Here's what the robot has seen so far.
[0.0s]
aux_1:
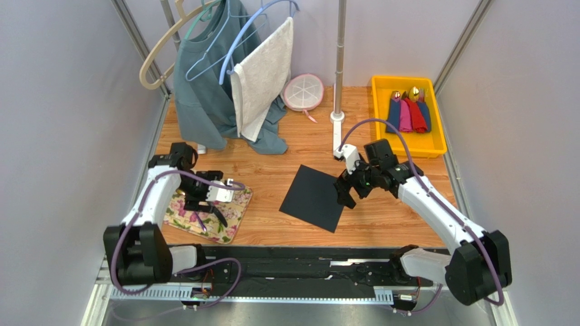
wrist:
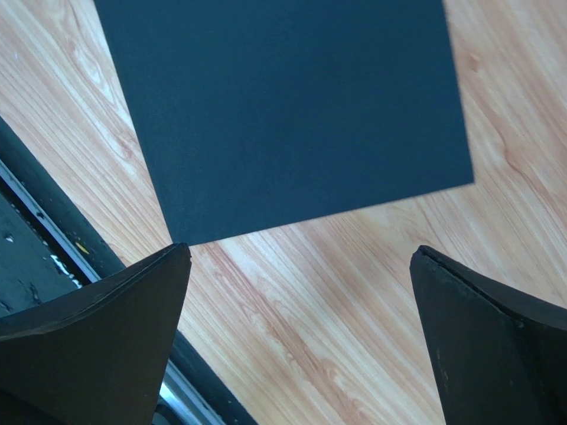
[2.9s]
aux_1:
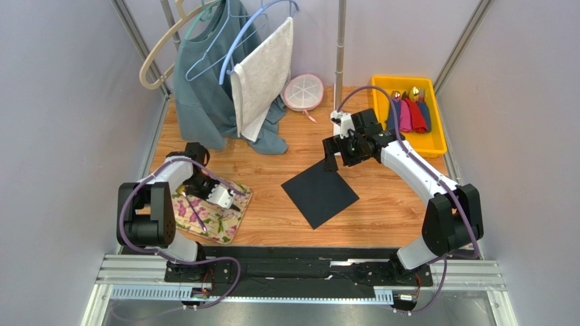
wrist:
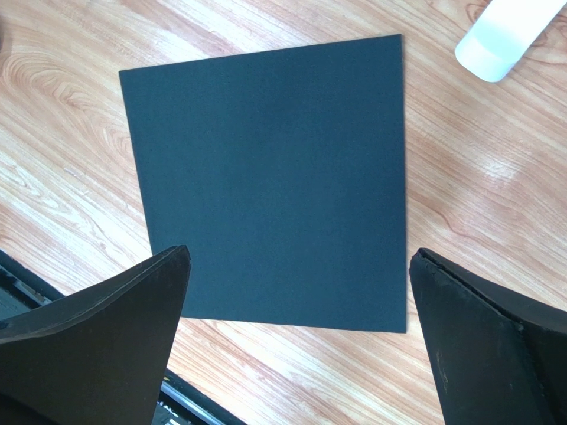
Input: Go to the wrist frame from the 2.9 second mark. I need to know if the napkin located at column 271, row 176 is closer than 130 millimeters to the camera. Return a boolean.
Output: false
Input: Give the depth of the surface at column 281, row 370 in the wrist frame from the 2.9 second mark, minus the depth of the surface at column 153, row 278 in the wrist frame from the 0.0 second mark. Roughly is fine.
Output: 195 millimeters
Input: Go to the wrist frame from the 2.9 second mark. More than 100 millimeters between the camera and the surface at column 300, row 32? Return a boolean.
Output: true
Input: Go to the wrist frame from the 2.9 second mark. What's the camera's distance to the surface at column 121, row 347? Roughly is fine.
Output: 98 millimeters
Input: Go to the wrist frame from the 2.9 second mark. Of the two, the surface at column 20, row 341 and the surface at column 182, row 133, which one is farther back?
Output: the surface at column 182, row 133
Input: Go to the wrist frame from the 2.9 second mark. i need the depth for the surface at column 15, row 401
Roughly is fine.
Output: 64 millimeters
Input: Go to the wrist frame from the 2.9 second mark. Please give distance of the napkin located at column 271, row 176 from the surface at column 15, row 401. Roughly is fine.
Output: 215 millimeters
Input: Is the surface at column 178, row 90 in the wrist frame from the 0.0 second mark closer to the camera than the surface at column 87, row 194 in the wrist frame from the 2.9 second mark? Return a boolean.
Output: true
